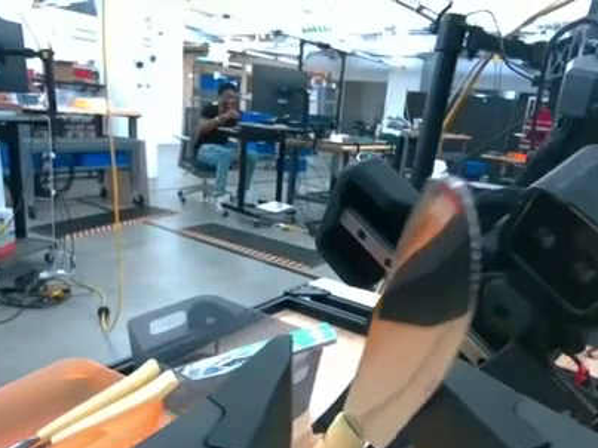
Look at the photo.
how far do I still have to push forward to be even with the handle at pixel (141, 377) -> Approximately 274 millimetres
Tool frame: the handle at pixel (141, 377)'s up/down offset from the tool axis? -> 180 millimetres down
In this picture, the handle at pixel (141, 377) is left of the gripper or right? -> Left
